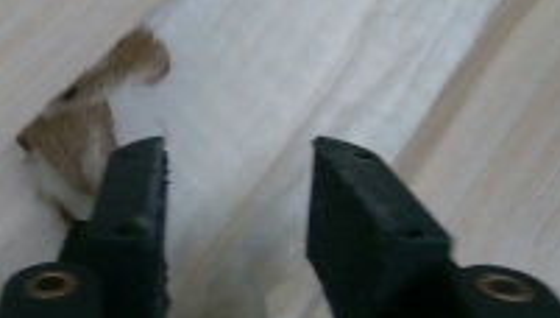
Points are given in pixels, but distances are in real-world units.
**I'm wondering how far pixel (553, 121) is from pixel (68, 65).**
13.6 centimeters.

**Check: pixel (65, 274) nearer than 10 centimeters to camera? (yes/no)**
Yes.

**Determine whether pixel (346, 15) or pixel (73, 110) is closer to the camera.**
Pixel (73, 110).

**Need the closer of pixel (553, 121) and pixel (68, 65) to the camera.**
Pixel (68, 65).

